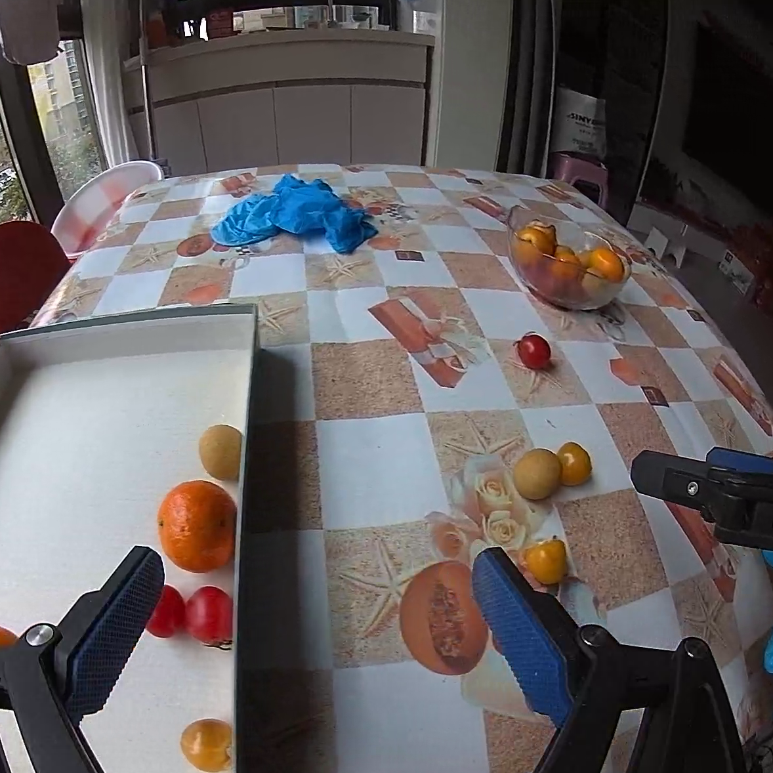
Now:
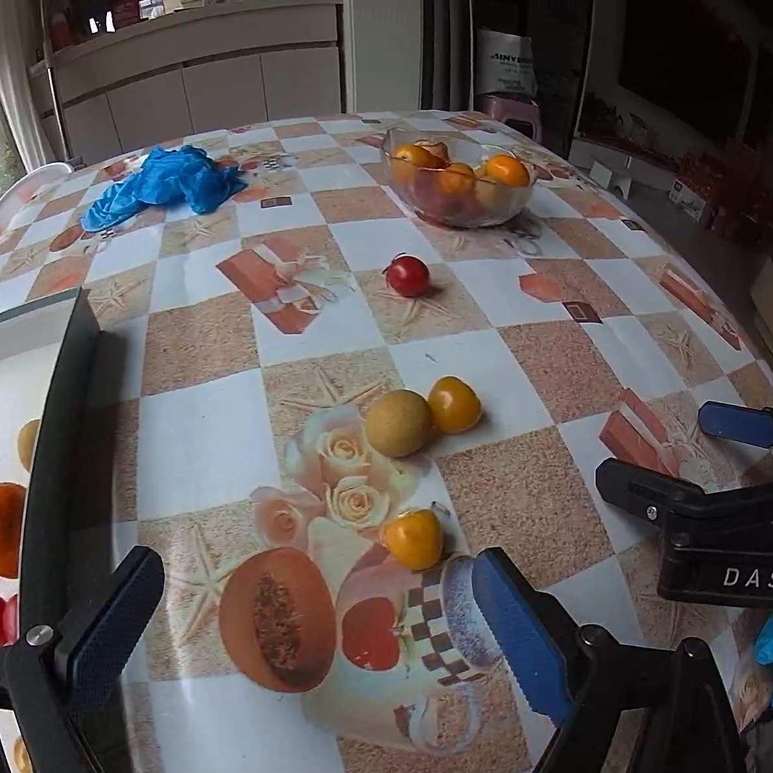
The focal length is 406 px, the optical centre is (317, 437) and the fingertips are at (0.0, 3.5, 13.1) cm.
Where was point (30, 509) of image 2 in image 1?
[244, 511]
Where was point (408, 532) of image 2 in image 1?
[549, 555]
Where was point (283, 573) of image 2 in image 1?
[452, 581]
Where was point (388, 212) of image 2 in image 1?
[506, 284]
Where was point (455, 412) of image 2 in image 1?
[574, 470]
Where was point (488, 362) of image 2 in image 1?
[591, 432]
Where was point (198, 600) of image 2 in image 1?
[382, 600]
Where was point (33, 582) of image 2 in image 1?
[241, 578]
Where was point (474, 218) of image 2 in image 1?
[577, 302]
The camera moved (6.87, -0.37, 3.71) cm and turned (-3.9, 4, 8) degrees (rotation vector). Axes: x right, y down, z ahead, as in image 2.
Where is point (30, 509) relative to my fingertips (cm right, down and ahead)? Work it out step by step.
Same point in image 1: (244, 511)
Lens distortion: too large to triangulate
Depth by eye: about 12.1 cm
Right of the camera: about -10.6 cm
Down from the camera: about 2.7 cm
Offset = (right, down, depth) - fingertips = (-10.6, 2.7, 12.1) - (0.0, 3.5, 13.1) = (-10.6, -0.8, -1.0) cm
Would closing now pinch that exact spot? no
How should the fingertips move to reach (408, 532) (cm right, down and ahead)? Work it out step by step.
Same point in image 1: (549, 555)
Lens distortion: too large to triangulate
Depth by eye: about 13.0 cm
Right of the camera: about 3.0 cm
Down from the camera: about 3.2 cm
Offset = (right, down, depth) - fingertips = (3.0, 3.2, 13.0) - (0.0, 3.5, 13.1) = (3.0, -0.3, -0.1) cm
Would closing now pinch that exact spot? maybe
